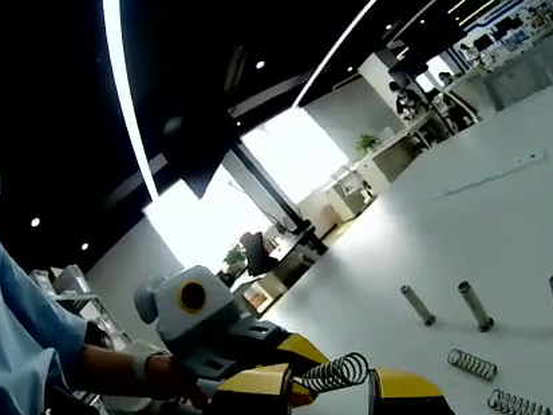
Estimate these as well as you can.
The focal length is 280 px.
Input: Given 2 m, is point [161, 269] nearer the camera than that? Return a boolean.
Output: False
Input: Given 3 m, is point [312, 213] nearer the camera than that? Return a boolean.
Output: False
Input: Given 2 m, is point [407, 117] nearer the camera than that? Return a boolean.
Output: False
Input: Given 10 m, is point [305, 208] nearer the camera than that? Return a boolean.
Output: True
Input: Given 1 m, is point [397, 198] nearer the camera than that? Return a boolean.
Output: True
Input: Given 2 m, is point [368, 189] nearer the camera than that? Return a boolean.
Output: False
